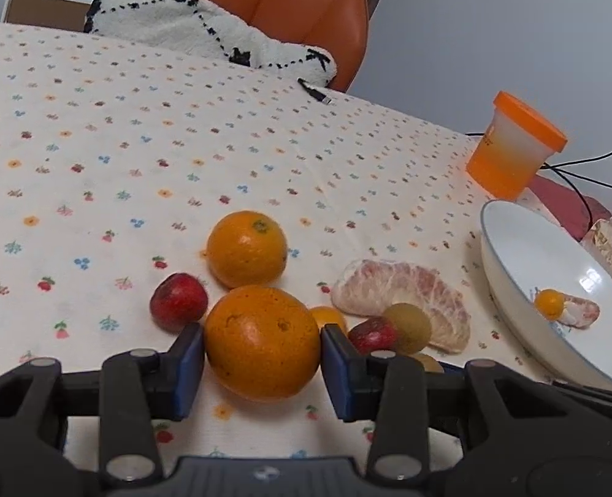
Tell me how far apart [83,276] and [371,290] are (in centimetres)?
14.5

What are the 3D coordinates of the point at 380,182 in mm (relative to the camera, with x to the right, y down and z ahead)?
(64, -55, 383)

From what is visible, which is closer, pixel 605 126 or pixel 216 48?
pixel 216 48

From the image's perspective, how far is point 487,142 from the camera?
0.497 meters

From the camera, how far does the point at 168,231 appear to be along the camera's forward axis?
22.7 cm

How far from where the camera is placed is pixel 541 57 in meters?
1.046

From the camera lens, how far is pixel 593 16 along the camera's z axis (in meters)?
0.890

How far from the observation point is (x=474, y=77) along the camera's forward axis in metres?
1.259

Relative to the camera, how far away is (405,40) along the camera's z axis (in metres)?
1.526

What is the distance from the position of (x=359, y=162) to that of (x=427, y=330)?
209mm

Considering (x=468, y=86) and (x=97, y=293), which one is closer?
(x=97, y=293)

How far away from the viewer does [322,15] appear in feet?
2.741

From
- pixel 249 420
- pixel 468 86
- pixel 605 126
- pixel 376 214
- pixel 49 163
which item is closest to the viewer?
pixel 249 420

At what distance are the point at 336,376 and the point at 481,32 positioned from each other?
1.409m

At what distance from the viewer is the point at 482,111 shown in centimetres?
123.9

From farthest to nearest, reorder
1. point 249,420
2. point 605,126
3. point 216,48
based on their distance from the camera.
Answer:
point 605,126, point 216,48, point 249,420

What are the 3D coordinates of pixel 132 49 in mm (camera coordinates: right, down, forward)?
(-166, -194, 391)

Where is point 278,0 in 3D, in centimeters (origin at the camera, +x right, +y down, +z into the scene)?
(-4.9, -50.9, 83.9)

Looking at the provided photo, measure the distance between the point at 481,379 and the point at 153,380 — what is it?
7.6 centimetres

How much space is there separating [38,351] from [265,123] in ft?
0.925

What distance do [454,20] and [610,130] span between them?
26.82 inches

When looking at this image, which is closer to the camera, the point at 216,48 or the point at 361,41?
the point at 216,48

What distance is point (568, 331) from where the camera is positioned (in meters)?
0.328
